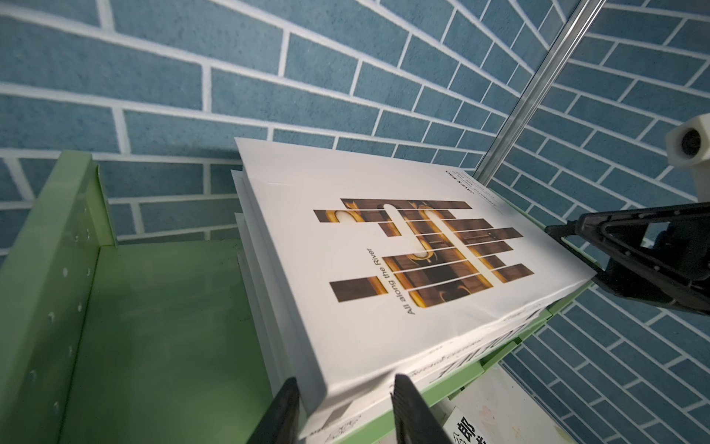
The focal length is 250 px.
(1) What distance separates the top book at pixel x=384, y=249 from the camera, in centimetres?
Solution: I'd say 15.1 centimetres.
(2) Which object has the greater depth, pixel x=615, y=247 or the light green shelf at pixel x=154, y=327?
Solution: Pixel x=615, y=247 is further away.
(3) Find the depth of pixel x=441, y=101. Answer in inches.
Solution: Around 16.1 inches.
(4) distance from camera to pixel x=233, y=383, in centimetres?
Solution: It's 16.8 centimetres away.
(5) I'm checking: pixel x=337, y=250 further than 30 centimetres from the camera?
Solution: No.
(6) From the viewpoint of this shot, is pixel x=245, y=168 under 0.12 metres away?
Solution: No.
